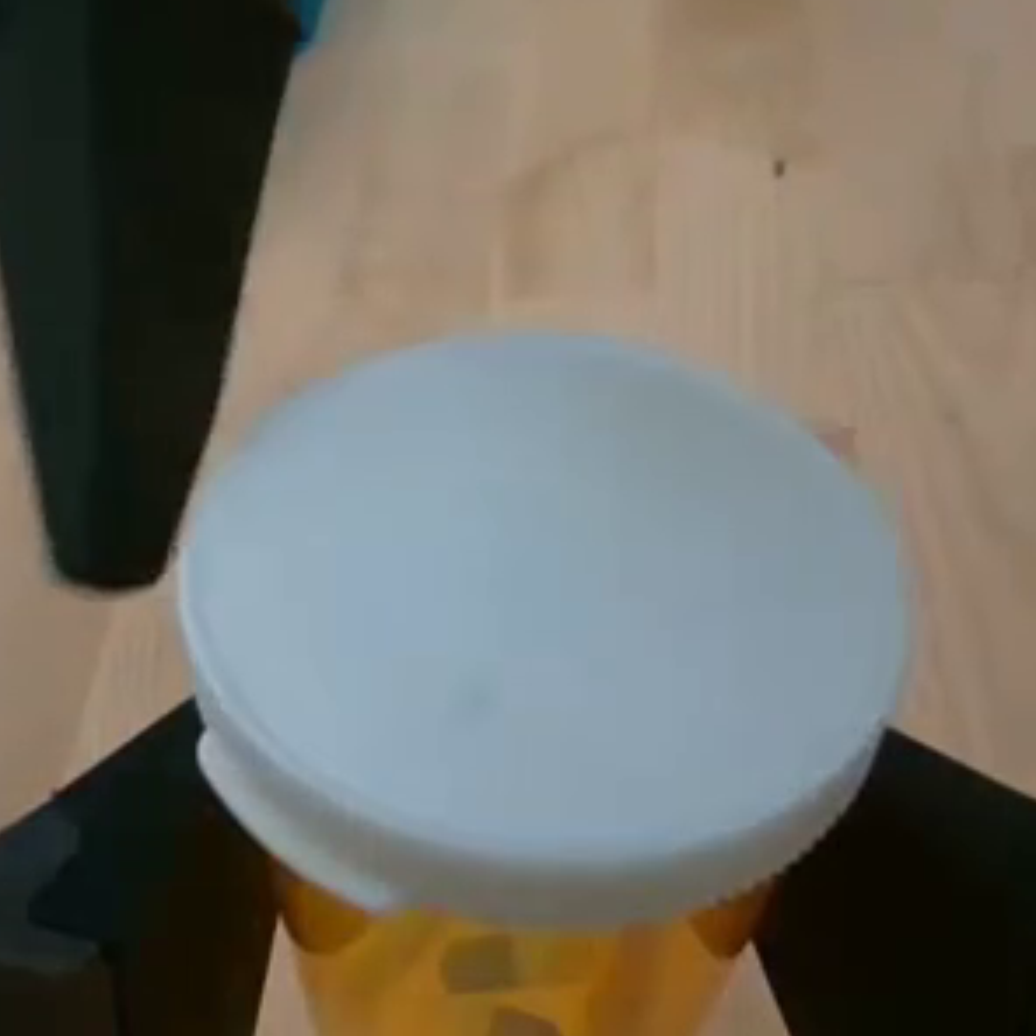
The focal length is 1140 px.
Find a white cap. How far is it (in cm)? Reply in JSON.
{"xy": [544, 586], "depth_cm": 6.9}
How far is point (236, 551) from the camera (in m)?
0.07
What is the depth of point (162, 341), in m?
0.08
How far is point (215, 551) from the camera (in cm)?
7.2
